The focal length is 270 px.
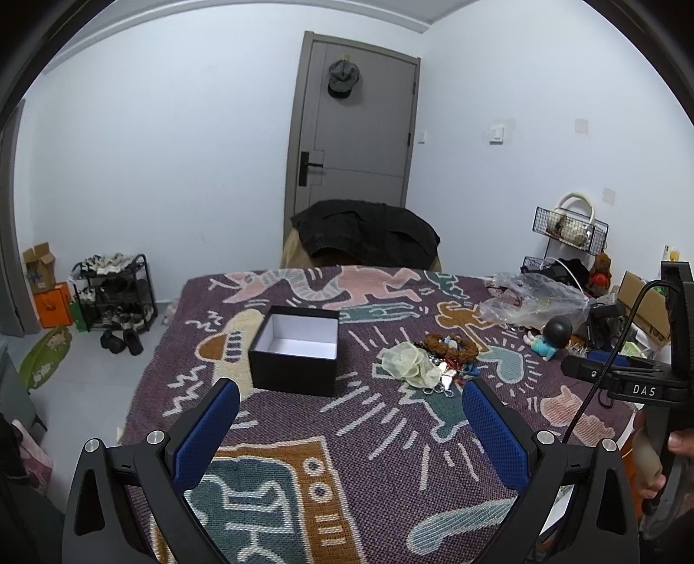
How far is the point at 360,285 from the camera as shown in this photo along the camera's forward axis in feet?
2.01

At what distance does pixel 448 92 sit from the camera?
121.6cm

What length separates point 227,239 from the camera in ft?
5.39

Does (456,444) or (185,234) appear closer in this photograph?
(456,444)

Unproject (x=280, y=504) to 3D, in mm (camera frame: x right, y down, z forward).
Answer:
(-61, 179, 180)

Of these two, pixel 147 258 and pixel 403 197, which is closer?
pixel 147 258

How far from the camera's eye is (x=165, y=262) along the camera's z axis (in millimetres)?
1543

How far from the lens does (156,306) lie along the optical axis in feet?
5.34

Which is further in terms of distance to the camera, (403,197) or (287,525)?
(403,197)

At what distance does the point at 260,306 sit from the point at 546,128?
4.137 ft

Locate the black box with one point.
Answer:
(296, 349)

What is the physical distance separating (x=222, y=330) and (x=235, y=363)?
0.299ft

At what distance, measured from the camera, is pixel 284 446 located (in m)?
0.24

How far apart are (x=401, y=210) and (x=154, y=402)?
0.89m

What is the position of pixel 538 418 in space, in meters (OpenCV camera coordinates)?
(0.268, 0.165, 0.281)

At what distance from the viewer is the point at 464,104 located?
1.13 m

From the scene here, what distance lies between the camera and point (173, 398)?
26.4 cm

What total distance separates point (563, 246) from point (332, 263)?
0.88 meters
